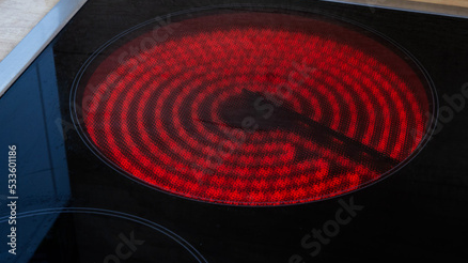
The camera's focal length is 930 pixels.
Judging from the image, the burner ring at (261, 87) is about 18.2 centimeters long.
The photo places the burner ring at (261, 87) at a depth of 49.2 centimeters.
